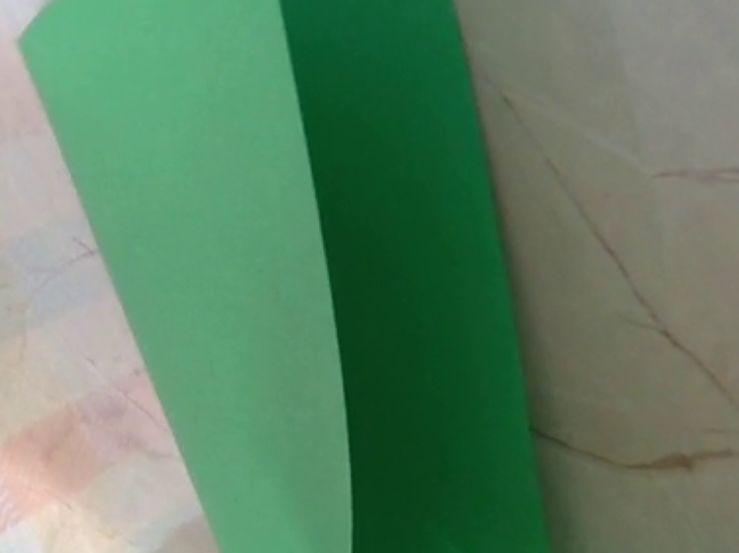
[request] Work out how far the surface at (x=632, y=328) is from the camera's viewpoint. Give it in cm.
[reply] 7.8
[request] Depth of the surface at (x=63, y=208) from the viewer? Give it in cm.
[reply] 16.5
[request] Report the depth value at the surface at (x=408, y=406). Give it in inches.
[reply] 3.8
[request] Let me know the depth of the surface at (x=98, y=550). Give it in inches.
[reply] 10.5
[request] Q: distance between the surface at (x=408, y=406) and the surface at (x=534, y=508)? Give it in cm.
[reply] 2.0
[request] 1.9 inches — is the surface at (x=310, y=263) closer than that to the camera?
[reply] no
